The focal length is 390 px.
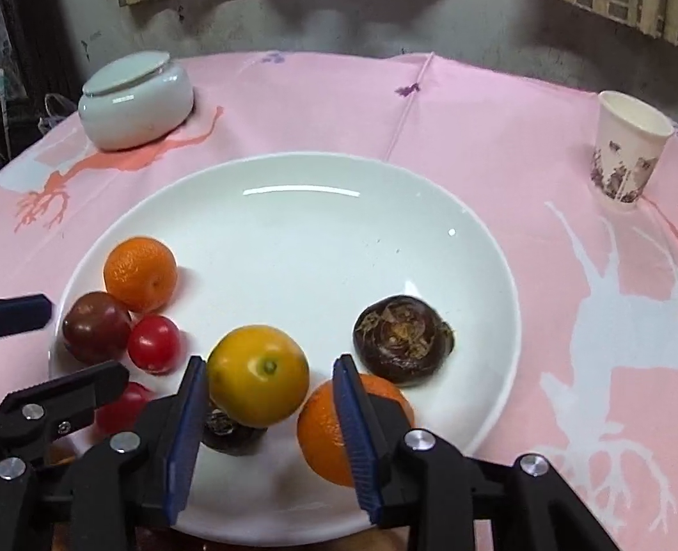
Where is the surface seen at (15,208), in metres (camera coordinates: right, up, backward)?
(-0.337, 0.071, -0.307)

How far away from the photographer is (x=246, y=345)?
134mm

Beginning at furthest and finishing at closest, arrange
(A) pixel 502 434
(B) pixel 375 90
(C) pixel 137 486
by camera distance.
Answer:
(B) pixel 375 90, (A) pixel 502 434, (C) pixel 137 486

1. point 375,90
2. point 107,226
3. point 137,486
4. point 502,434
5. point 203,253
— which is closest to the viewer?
point 137,486

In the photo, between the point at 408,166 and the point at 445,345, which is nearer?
the point at 445,345

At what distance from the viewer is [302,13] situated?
0.836 m

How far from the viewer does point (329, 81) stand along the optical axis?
43.1 cm

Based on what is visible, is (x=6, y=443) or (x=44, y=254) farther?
(x=44, y=254)

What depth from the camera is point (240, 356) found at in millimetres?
131

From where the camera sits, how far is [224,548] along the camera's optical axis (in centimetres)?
12.1

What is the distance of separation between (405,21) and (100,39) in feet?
3.395

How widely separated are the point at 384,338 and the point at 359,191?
0.127m

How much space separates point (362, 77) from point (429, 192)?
26.0 centimetres

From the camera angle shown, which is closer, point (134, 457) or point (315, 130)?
point (134, 457)

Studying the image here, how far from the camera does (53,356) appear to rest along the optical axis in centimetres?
16.3

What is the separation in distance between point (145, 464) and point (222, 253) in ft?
0.636

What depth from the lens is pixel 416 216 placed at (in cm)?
25.2

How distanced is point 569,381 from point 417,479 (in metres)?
0.164

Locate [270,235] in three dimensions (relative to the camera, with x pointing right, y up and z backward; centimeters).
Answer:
(-4.5, 2.7, -26.0)

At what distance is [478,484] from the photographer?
69 millimetres

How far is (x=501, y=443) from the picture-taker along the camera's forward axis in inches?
6.67

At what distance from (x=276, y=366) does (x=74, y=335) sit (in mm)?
116

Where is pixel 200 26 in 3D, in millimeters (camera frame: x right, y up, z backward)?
(-371, 723, -920)
